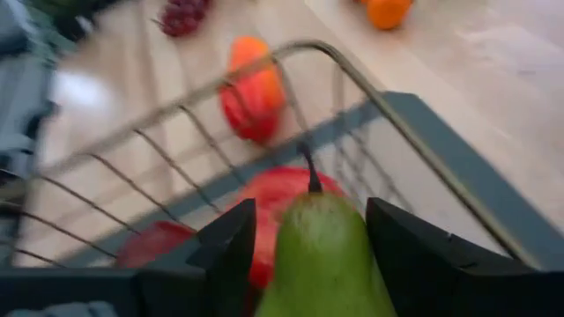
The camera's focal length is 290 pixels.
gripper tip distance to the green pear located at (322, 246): 0.029 m
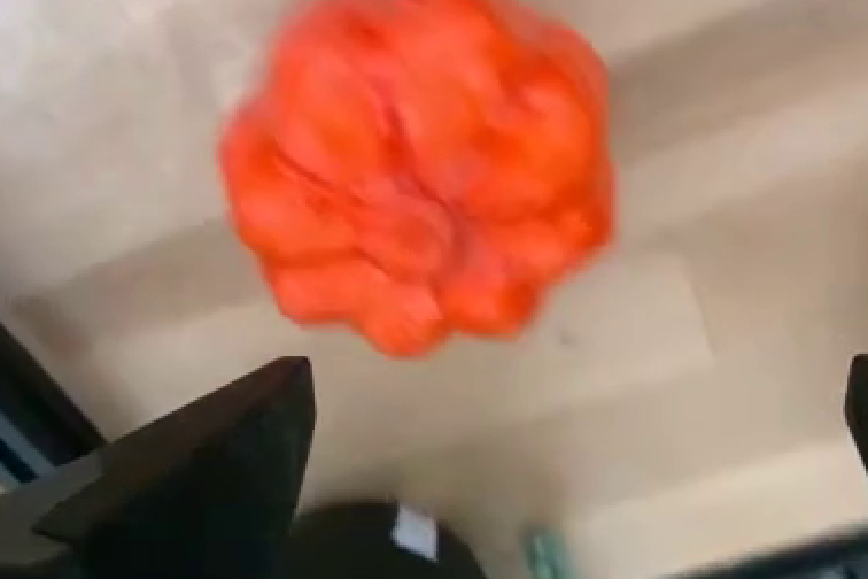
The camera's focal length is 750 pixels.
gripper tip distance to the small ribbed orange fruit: 0.047 m
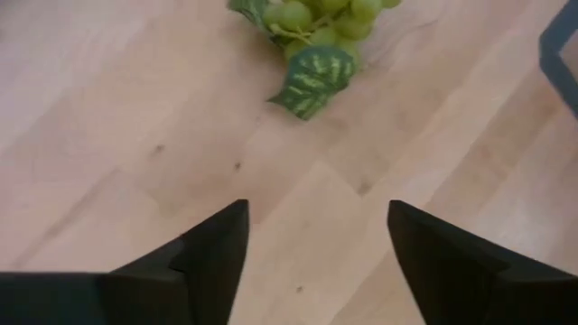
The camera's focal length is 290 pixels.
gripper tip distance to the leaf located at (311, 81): 0.093 m
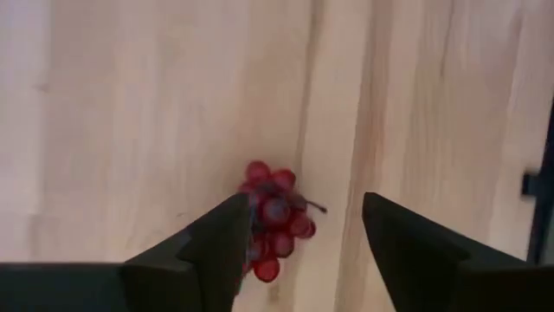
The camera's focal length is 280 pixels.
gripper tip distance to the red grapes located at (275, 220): 0.079 m
